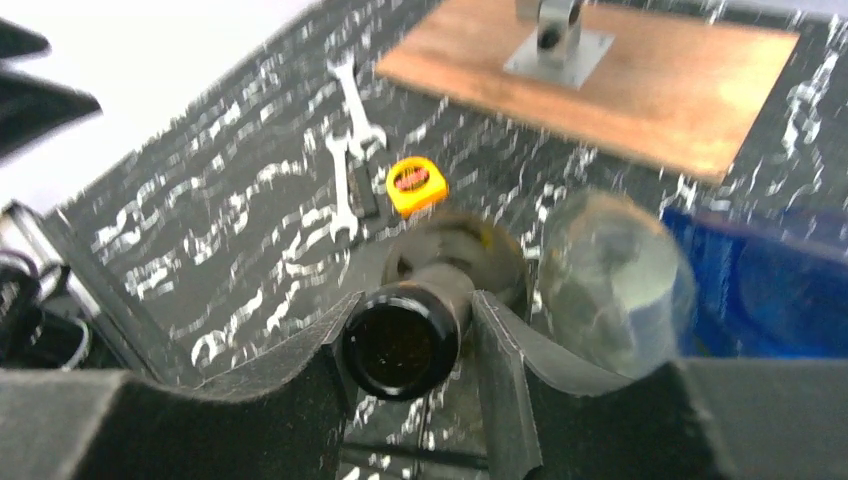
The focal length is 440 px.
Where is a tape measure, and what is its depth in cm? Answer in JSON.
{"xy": [416, 184], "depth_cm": 45.1}
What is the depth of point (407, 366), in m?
0.12
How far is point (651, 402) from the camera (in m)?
0.04
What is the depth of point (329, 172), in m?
0.52
